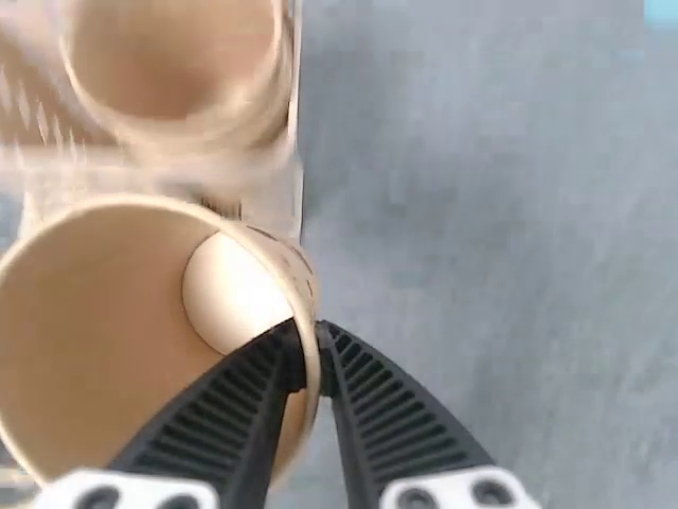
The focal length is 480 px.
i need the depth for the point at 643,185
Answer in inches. 14.2 inches
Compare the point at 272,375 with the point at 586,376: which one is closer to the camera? the point at 272,375
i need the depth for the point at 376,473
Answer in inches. 3.2 inches
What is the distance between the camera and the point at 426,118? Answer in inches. 14.2 inches
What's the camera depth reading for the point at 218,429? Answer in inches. 3.5 inches
